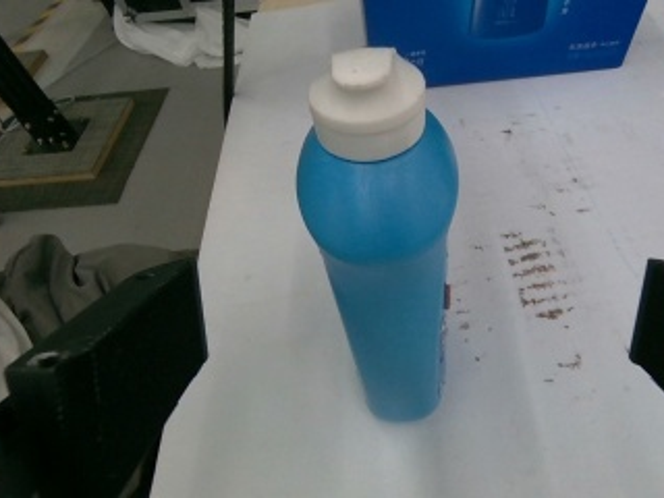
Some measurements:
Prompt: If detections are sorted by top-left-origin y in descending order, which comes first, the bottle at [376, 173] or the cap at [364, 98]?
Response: The bottle.

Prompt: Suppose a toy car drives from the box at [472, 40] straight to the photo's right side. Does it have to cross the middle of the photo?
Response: No.

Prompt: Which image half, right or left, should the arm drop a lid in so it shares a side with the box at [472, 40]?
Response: Right.

